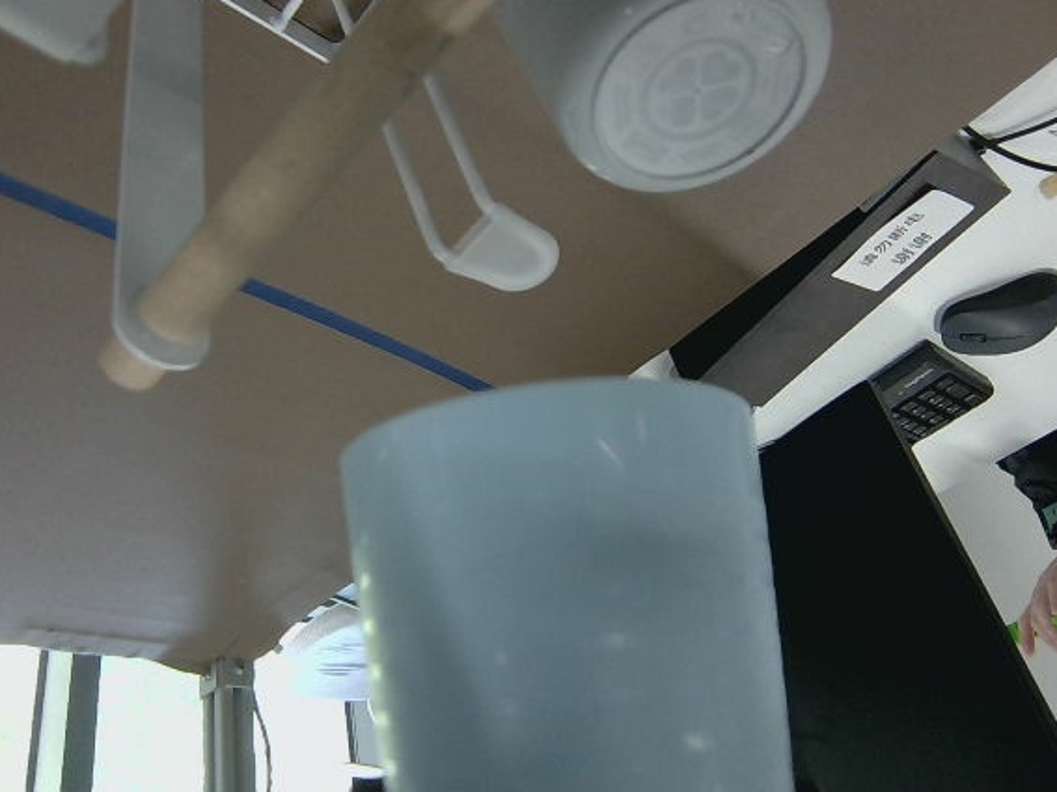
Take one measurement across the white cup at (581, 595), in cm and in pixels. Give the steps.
Physical size: about 6.2 cm
Edge pixels: (364, 620), (770, 575)
Size in the image = sqrt((770 - 364)^2 + (620 - 575)^2) = 408 px
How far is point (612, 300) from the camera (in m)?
0.47
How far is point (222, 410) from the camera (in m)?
0.47
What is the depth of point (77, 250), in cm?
36.6
